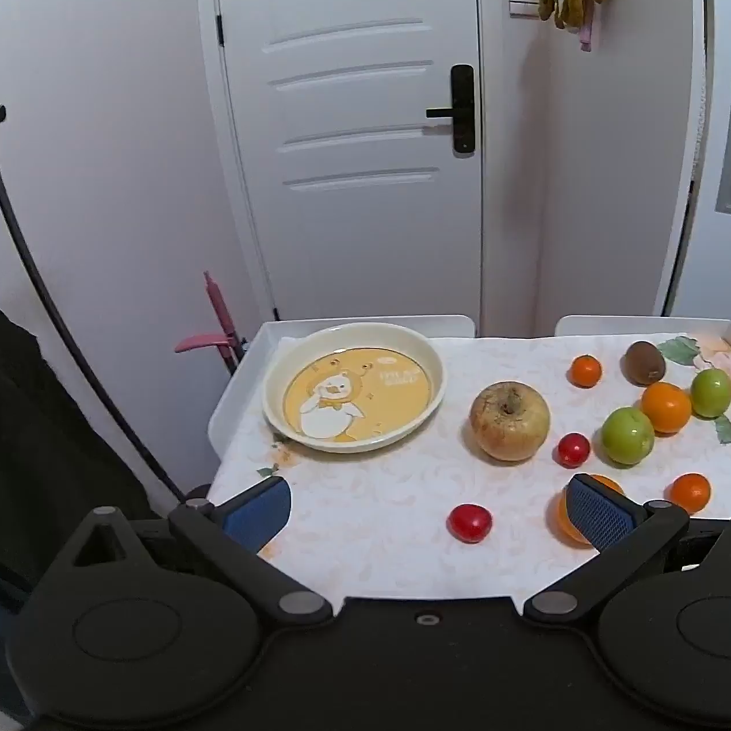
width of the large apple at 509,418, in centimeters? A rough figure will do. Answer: 7cm.
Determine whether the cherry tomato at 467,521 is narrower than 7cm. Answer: Yep.
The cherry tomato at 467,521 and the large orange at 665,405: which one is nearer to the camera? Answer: The cherry tomato.
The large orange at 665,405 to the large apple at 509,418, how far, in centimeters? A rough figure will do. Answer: 17cm.
